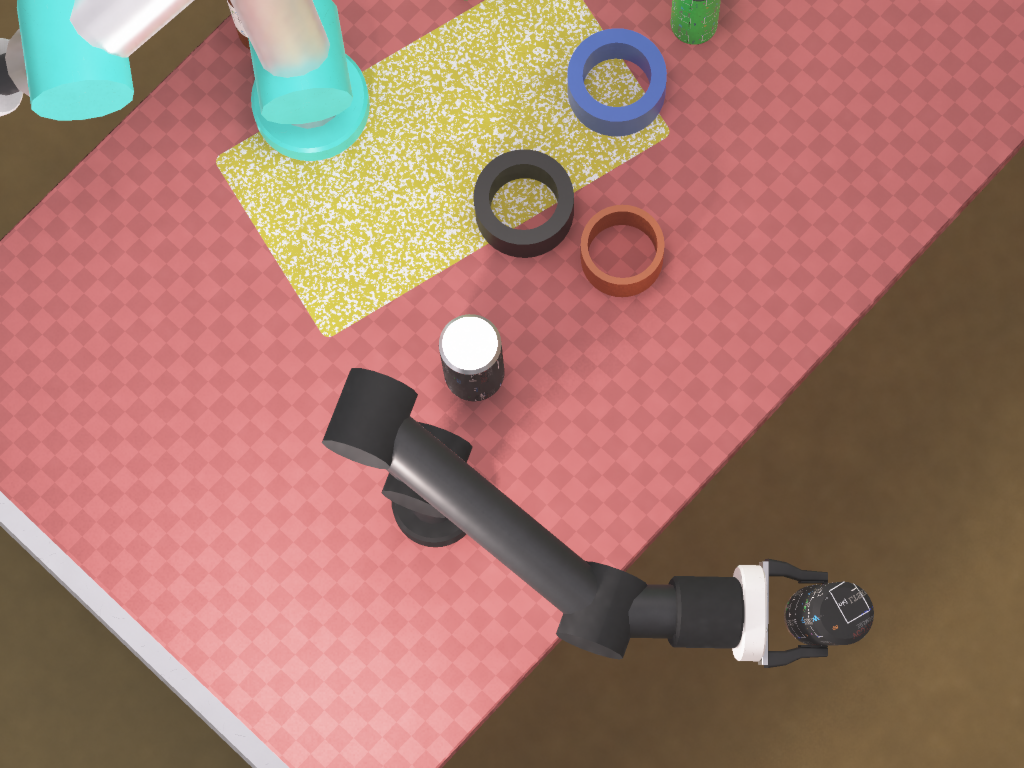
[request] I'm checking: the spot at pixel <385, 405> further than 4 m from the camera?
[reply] no
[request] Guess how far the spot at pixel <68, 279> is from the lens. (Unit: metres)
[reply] 3.00 m
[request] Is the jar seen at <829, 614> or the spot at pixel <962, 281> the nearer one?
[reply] the jar seen at <829, 614>
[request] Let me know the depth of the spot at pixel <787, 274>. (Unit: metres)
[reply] 2.98 m
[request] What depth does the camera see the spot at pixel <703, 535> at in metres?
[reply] 3.59 m
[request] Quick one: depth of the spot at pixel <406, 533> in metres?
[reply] 2.89 m
